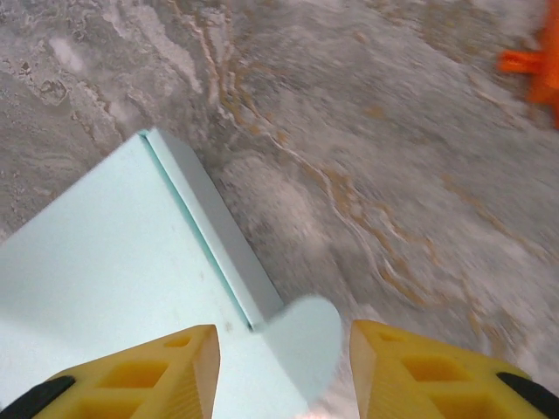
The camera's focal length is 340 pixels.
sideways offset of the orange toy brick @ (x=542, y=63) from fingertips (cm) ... 11.0 to the right
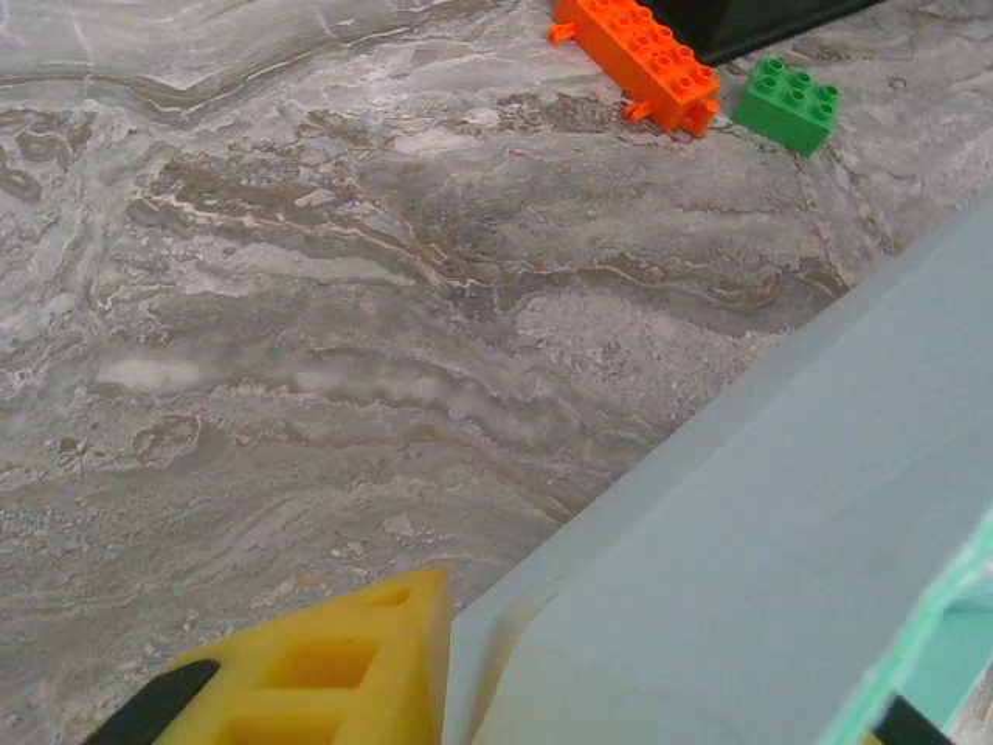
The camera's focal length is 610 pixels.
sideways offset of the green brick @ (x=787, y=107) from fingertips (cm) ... 14.1 to the right
